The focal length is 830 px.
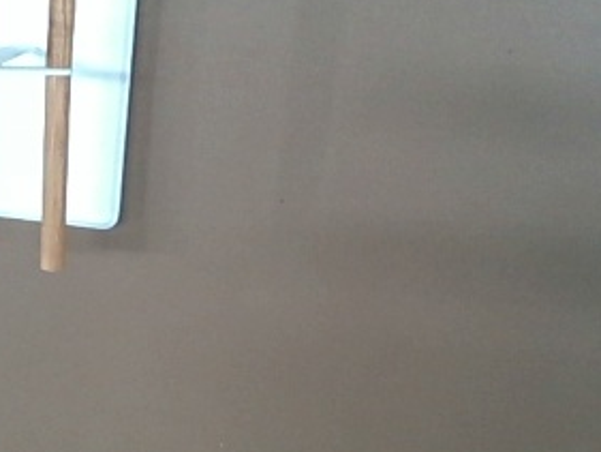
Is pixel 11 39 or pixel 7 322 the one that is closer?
pixel 11 39

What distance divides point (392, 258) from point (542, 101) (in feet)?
0.48

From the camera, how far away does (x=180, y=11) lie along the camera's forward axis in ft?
1.79

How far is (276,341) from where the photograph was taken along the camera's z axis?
616mm

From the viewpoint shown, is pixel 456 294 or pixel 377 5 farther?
pixel 456 294

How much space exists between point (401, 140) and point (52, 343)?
0.30m

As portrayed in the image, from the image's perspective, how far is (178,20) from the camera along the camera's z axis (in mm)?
547

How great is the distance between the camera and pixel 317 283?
603 mm

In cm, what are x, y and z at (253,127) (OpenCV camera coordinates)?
(-3.3, -6.8, 56.9)

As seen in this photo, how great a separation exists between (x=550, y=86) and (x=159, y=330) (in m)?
0.32

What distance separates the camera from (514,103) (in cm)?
57.3

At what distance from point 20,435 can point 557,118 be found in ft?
1.51

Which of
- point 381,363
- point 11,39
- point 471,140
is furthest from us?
point 381,363

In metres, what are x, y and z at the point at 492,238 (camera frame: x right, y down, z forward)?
(0.134, 0.009, 0.599)

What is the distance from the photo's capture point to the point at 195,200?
1.911ft

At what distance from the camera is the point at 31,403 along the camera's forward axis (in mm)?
623

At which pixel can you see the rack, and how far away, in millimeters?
(95, 125), 555 millimeters

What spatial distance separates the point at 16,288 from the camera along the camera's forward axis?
0.60m
